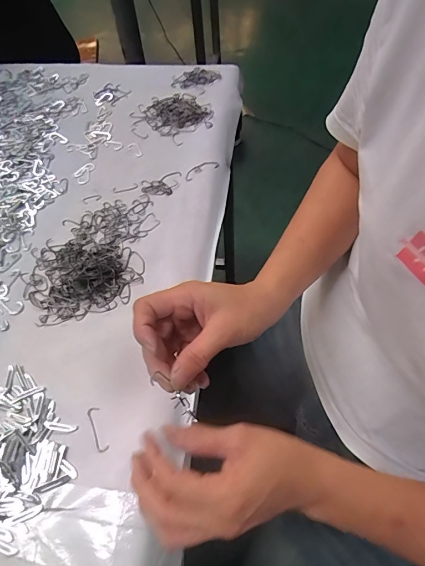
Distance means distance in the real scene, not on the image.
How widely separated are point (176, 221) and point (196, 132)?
0.670 feet

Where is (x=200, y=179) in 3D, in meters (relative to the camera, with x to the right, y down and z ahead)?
(-0.019, -0.162, 0.571)

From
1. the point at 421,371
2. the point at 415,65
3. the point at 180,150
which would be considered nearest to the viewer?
the point at 415,65

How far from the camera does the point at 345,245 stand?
37.7 centimetres

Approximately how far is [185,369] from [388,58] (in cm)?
24.4

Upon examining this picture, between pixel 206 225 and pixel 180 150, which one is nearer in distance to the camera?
pixel 206 225

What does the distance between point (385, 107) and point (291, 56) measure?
256.5cm

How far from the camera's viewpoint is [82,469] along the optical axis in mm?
357

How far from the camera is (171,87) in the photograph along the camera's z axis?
721 mm

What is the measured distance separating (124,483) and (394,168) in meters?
0.349

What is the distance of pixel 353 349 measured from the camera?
14.29 inches

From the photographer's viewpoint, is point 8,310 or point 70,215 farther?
point 70,215

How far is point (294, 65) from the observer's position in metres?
2.341

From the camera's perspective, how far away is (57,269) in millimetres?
488

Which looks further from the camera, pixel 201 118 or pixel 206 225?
pixel 201 118

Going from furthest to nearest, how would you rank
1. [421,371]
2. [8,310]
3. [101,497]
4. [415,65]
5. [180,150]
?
[180,150], [8,310], [101,497], [421,371], [415,65]

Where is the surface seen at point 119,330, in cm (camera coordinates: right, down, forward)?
(-11.2, 5.7, 44.1)

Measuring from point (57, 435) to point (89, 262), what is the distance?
0.200 metres

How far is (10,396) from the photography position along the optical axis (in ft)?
1.311

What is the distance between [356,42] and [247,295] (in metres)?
2.621

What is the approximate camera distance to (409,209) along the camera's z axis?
0.226 metres

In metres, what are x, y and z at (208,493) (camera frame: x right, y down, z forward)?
(-0.003, 0.134, 0.234)

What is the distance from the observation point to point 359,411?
1.158ft
